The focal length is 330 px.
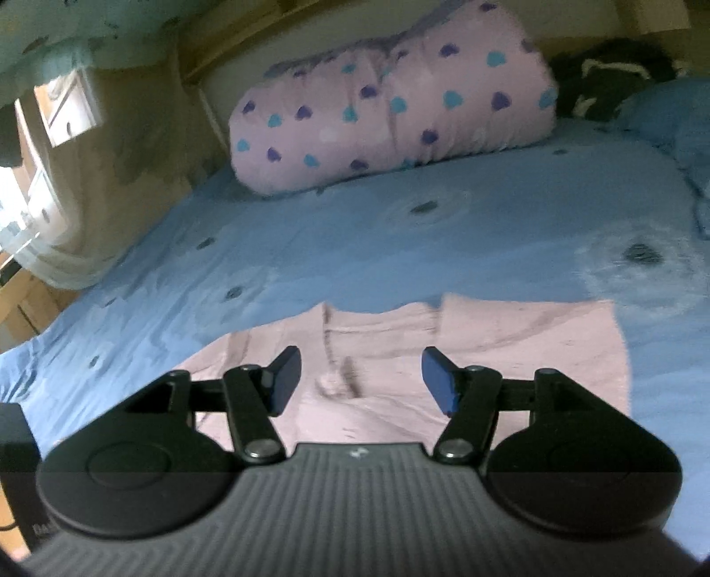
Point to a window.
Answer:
[72, 111]

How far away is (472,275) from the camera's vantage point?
36.3 cm

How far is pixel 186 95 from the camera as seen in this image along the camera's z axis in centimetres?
126.1

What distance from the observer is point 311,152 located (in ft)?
2.54

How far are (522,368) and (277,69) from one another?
3.477 ft

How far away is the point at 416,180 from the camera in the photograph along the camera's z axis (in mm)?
699

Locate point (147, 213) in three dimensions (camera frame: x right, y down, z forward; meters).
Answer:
(-0.863, -0.249, 1.126)

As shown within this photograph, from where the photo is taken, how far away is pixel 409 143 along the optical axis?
0.70m

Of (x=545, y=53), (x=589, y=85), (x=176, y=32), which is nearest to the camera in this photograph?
(x=589, y=85)

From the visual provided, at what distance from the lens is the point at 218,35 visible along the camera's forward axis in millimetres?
1142

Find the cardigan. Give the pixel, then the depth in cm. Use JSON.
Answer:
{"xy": [510, 337], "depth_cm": 26.3}

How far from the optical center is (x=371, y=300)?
1.281 feet

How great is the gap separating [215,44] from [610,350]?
5.740ft

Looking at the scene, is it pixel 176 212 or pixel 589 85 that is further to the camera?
pixel 176 212

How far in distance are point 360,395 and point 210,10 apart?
1713 mm

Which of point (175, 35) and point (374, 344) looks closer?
point (374, 344)

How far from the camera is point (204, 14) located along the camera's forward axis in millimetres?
1063

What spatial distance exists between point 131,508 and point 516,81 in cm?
76.4

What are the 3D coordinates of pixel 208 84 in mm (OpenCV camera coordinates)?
(-759, -958, 1332)
